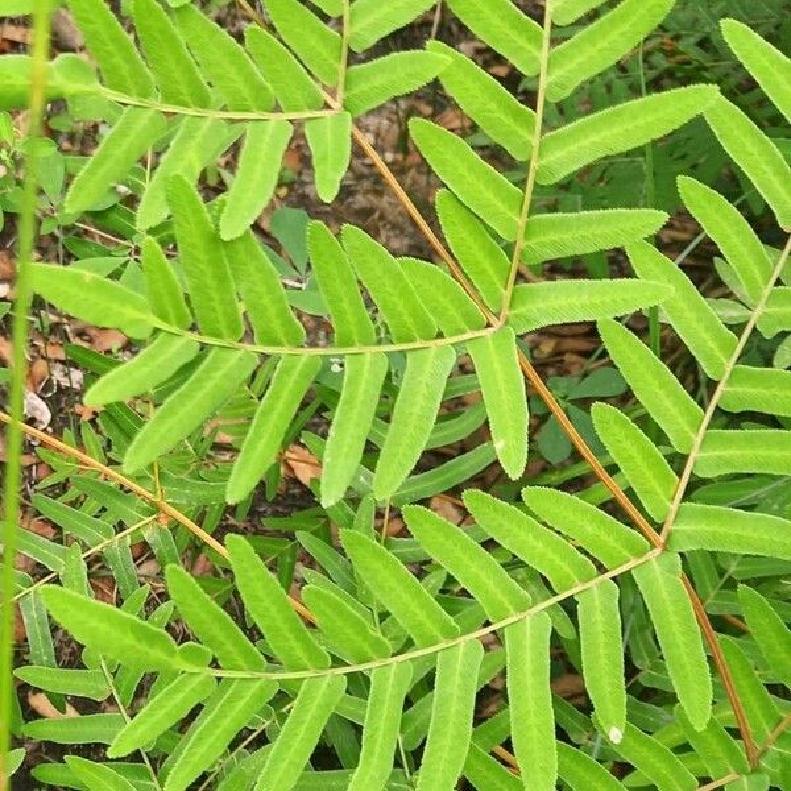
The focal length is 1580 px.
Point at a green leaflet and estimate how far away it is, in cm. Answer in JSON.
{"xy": [618, 129], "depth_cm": 39.1}
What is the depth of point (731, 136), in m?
0.406
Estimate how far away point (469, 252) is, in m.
0.399
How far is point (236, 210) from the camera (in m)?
0.372
